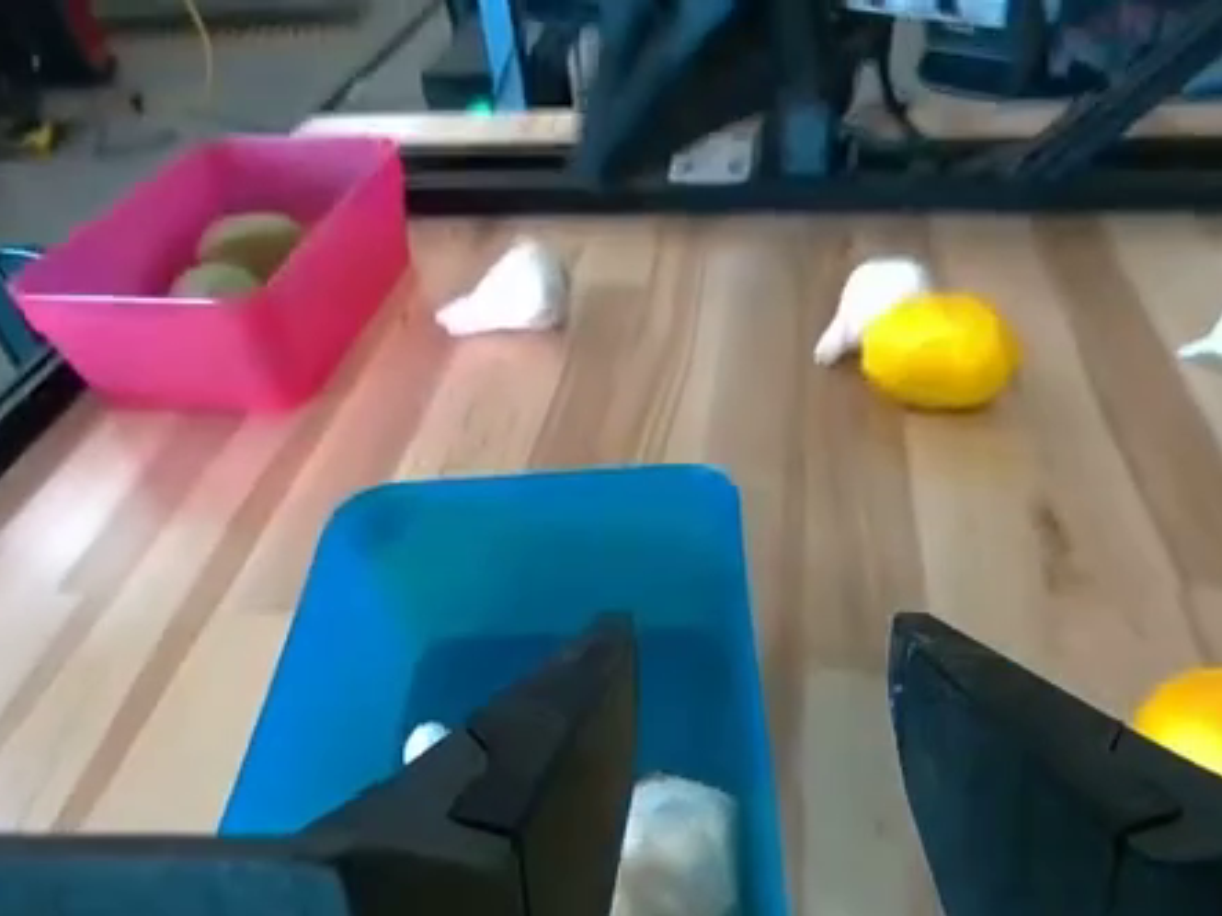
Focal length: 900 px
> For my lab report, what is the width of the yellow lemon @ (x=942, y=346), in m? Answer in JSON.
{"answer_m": 0.067}
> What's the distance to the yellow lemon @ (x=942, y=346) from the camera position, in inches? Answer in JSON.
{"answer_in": 15.0}
